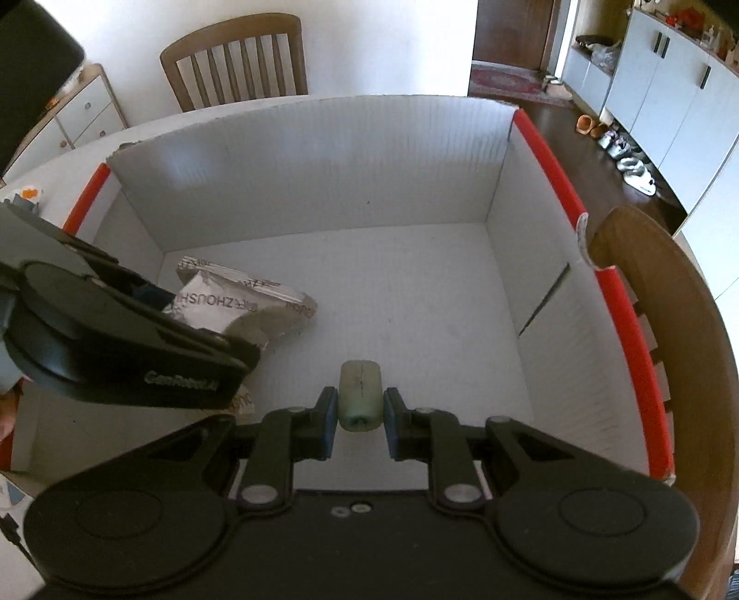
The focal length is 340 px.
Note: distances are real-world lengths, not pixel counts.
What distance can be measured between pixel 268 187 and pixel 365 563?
0.225 metres

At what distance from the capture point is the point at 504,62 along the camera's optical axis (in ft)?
6.501

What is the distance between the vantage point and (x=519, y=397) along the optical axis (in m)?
0.192

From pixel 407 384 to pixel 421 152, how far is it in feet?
0.478

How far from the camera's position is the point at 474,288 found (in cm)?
23.0

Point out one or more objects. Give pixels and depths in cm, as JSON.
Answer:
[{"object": "wooden chair", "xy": [236, 60], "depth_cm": 79.6}, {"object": "box floor", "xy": [416, 300], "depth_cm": 22.8}, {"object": "small pale green cylinder", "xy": [360, 397], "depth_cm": 13.8}]

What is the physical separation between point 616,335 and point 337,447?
153 mm

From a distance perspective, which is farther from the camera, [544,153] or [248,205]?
[248,205]

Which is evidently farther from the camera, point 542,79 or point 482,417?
point 542,79

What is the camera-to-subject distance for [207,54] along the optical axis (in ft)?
2.463

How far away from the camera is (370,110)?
17.3 centimetres

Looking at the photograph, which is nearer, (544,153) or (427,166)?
(544,153)

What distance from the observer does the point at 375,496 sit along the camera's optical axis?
58mm

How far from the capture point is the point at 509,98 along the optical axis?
179.5 cm

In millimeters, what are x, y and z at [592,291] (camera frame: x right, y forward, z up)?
(97, 121, 10)

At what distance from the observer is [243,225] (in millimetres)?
246

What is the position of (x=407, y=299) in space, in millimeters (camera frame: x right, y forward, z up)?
(30, 229, 11)

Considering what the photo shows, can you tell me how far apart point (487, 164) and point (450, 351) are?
5.02 inches
